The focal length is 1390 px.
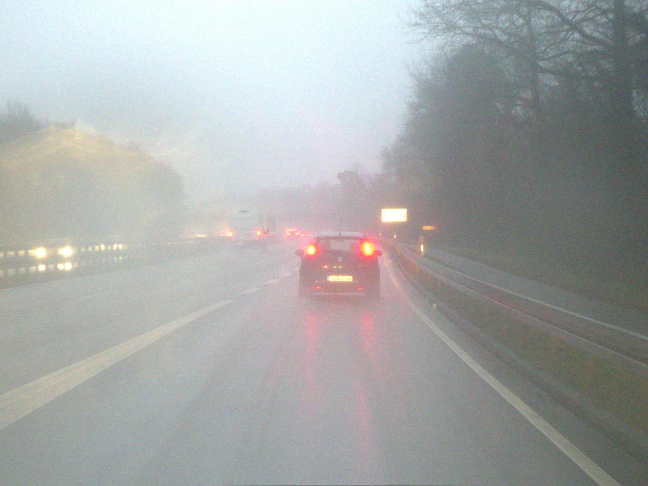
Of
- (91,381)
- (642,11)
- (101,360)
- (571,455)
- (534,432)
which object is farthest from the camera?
(642,11)

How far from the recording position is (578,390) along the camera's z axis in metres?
12.9

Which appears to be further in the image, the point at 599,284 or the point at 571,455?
the point at 599,284

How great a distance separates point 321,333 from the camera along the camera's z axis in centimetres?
2724

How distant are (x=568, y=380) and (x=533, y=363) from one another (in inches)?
73.4

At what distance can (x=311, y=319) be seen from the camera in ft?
89.0

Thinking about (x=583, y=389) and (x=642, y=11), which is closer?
(x=583, y=389)

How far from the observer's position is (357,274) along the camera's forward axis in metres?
27.3

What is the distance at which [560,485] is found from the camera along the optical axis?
8.35 meters

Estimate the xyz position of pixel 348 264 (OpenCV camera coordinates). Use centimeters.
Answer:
(48, 42, 2727)

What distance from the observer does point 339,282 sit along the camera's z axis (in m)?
27.2

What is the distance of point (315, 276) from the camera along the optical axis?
2714cm

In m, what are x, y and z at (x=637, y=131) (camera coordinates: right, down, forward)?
(10.37, -3.68, 45.83)

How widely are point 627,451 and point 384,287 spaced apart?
17372 mm

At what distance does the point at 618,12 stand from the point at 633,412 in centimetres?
3640

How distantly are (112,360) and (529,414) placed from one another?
576 centimetres

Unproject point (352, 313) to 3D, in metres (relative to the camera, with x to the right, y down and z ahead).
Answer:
(0.57, 1.37, 27.27)

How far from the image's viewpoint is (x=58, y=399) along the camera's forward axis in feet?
40.2

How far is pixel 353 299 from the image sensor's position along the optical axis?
27.3m

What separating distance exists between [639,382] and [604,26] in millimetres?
34104

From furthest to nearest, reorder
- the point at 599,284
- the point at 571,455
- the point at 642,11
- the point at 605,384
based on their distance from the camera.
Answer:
the point at 642,11
the point at 599,284
the point at 605,384
the point at 571,455

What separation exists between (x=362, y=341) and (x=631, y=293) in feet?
26.2

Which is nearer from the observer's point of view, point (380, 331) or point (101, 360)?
point (101, 360)
